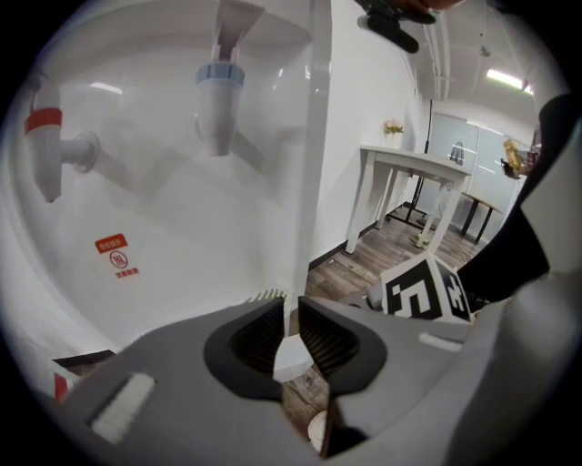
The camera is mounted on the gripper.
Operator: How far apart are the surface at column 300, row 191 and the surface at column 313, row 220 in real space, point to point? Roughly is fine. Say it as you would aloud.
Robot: Four centimetres
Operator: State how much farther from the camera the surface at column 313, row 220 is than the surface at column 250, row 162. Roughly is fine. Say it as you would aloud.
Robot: Four centimetres
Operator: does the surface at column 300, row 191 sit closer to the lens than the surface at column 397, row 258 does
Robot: Yes
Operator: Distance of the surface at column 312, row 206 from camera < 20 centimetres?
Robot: Yes
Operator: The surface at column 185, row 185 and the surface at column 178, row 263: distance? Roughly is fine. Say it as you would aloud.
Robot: Seven centimetres
